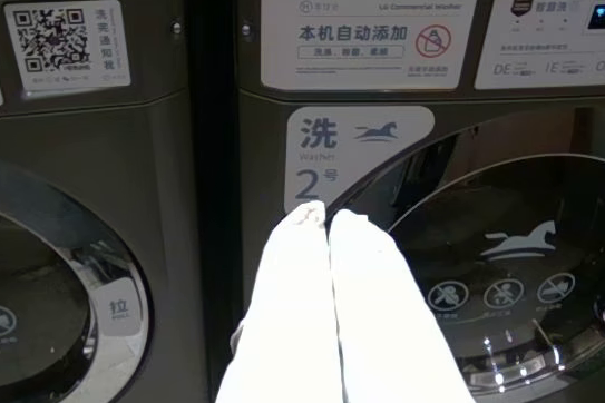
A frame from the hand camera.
20 centimetres of clearance, enough for the QR sticker seen at <68, 36>?
A: No B: Yes
B
